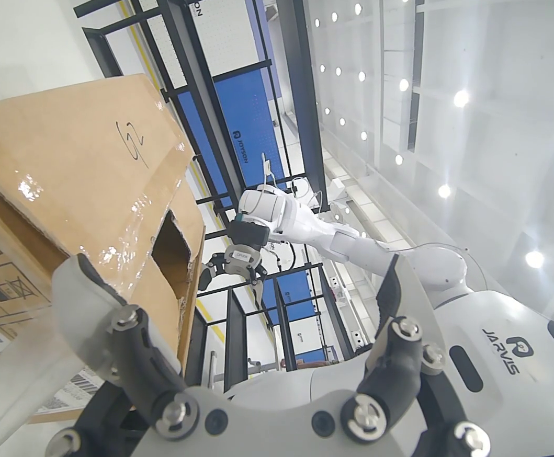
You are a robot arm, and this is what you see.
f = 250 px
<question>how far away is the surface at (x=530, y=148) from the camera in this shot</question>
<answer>Depth: 345.1cm.</answer>
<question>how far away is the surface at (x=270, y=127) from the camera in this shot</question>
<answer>Depth: 299.6cm.</answer>
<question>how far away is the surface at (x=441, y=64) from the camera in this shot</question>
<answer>Depth: 407.5cm.</answer>
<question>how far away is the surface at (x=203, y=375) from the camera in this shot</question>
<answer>Depth: 175.3cm.</answer>
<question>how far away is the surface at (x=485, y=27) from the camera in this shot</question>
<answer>Depth: 339.4cm.</answer>
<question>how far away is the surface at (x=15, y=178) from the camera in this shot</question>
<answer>Depth: 10.7cm.</answer>
